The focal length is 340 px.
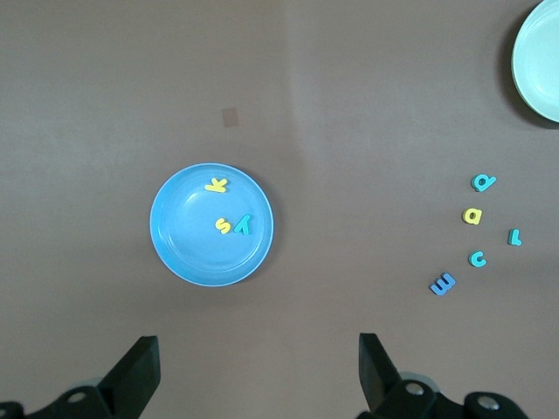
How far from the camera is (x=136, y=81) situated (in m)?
0.541

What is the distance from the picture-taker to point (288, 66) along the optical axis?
1.740ft

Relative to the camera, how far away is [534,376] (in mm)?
571

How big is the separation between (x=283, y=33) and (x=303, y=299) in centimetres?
43.0

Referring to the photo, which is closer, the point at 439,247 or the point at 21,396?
the point at 439,247

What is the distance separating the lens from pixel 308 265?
22.19 inches

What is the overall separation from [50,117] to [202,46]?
0.909ft

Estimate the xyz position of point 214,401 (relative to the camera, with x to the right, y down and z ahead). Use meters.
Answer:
(-0.120, 0.333, 0.596)

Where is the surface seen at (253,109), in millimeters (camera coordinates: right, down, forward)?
(-45, -166, 539)

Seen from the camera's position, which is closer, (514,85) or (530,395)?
(514,85)

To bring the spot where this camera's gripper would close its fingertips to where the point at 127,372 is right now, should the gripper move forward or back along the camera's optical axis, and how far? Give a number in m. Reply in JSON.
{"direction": "back", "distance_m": 0.046}

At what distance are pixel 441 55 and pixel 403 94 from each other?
0.083 metres

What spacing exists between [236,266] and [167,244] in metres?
0.119

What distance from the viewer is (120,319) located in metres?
0.585

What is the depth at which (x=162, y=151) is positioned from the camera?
1.809ft

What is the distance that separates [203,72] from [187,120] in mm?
80

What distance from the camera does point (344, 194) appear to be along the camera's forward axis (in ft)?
1.801

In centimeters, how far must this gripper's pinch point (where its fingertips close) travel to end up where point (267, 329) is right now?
43.6

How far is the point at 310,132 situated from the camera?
0.540m

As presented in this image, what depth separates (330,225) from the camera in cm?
55.5

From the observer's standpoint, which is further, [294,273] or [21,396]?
[21,396]

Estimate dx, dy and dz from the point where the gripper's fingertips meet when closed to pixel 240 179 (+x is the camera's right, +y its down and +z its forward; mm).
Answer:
(-56, -116, 376)

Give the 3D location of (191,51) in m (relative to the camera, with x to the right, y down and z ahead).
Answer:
(-0.143, -0.257, 0.533)

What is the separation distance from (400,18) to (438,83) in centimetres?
11.5

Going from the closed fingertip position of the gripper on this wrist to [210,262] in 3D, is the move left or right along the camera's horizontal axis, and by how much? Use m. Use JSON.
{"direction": "left", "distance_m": 0.110}
